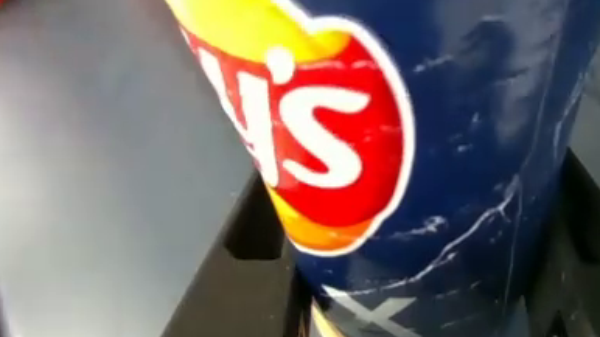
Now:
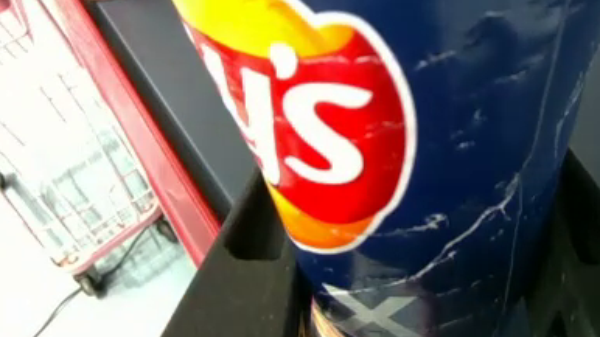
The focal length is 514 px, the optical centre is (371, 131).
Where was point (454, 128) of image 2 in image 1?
on the gripper
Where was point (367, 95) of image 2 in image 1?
moved
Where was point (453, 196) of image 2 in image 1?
on the gripper
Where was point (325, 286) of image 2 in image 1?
on the gripper
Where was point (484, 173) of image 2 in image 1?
on the gripper
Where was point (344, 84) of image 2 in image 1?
moved
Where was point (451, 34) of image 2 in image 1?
on the gripper
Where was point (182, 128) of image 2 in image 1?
out of view
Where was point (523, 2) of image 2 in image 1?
on the gripper
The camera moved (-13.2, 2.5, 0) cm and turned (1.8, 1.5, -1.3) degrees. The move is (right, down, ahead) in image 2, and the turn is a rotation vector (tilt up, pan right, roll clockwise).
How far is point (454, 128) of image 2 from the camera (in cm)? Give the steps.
Same point in image 1: it moves with the camera, so can't triangulate
Depth ≈ 5.8 cm
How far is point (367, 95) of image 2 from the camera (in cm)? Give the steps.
Same point in image 1: it moved, so can't triangulate
Depth ≈ 5.3 cm
